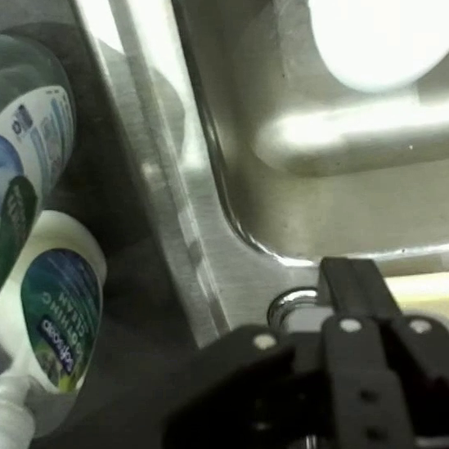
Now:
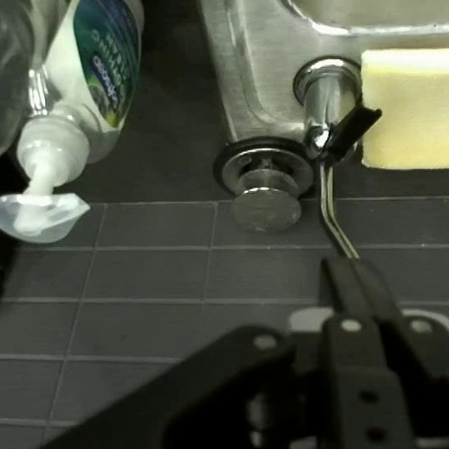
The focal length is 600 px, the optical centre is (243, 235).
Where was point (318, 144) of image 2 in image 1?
hidden
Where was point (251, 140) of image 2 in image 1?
hidden
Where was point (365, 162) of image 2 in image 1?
hidden
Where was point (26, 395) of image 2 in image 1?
out of view
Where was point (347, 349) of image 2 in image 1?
on the gripper
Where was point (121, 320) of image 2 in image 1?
out of view
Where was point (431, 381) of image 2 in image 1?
on the gripper
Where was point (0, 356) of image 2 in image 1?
out of view
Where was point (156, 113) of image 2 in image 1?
[127, 355]
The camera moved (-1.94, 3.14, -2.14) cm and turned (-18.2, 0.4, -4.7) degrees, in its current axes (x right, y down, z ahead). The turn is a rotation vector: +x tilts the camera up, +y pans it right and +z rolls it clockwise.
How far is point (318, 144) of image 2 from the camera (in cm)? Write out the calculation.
Match in image 1: hidden, so can't triangulate
Depth ≈ 35.4 cm
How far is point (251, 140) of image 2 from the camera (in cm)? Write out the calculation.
Match in image 1: hidden, so can't triangulate
Depth ≈ 42.8 cm
